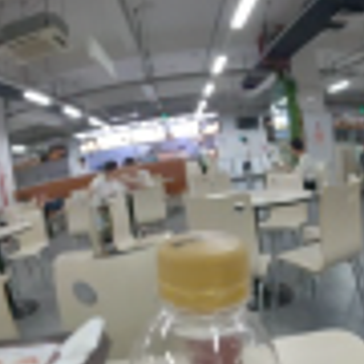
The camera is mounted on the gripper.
**Which one's nearer, the surface at x=58, y=224 or the surface at x=83, y=131?
A) the surface at x=58, y=224
B) the surface at x=83, y=131**
A

**What's the depth of the surface at x=54, y=143 in this frame?
A) 7.81 meters
B) 12.17 meters**
A

**Please determine whether the surface at x=90, y=224 is closer to the camera than the surface at x=58, y=115.
A) No
B) Yes**
B

